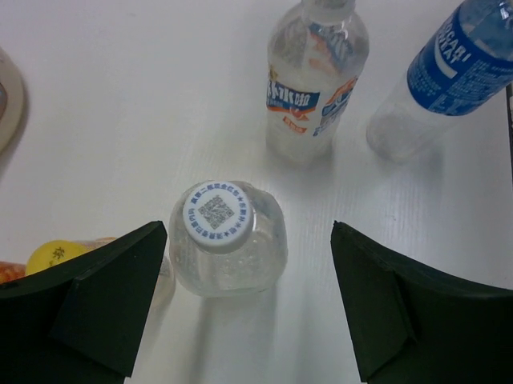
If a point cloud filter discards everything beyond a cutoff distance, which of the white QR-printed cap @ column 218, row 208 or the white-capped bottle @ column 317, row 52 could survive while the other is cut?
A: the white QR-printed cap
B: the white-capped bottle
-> A
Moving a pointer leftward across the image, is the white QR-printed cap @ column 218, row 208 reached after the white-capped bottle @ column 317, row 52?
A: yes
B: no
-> A
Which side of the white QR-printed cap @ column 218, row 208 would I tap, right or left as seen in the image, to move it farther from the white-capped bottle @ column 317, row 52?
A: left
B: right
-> B
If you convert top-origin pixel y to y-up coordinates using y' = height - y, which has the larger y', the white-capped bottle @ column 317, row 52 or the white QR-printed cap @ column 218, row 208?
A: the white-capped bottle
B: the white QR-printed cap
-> A
